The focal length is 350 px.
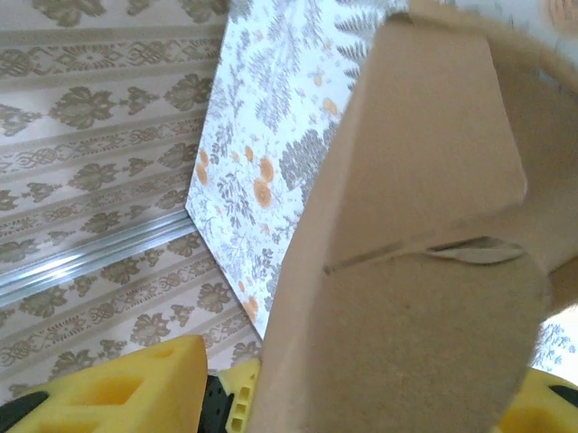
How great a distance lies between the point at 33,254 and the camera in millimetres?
606

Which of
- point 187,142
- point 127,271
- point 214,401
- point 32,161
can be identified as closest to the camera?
point 214,401

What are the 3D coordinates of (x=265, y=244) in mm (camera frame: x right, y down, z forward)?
(-39, 41, 517)

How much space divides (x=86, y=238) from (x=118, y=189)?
146 millimetres

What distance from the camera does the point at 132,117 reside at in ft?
1.543

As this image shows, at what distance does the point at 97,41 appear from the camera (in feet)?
1.172

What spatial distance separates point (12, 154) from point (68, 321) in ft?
1.129

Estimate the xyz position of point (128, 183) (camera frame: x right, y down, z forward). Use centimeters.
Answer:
(-27.4, -5.5, 58.9)

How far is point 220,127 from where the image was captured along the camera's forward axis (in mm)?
500

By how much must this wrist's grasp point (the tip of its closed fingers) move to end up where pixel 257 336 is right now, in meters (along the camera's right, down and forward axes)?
(-0.071, 0.214, 0.639)

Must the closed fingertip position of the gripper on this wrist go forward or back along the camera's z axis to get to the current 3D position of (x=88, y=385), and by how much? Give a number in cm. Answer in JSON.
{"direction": "back", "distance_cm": 2.6}

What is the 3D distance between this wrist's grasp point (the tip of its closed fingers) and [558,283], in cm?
21.2

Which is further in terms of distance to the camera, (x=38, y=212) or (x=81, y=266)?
(x=81, y=266)

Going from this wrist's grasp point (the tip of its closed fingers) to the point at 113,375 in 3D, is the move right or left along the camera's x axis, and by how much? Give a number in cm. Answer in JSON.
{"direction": "left", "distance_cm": 3.7}

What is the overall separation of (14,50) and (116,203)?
12.95 inches

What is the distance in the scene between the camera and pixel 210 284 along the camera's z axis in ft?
2.469

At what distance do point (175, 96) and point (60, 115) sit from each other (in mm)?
143

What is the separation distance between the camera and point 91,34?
0.348m

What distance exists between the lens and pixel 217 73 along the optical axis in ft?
1.505

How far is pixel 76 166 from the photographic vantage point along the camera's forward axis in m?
0.489

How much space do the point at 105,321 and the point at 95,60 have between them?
18.62 inches

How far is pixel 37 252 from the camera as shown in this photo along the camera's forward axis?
60.4 cm

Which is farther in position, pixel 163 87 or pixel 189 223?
pixel 189 223

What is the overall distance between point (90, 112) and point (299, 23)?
0.278 metres

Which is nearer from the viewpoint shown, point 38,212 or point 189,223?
point 38,212

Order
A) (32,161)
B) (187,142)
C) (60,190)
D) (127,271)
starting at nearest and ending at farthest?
(32,161) → (60,190) → (187,142) → (127,271)

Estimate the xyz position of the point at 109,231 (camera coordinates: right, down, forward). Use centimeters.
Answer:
(-35.5, 3.0, 68.3)
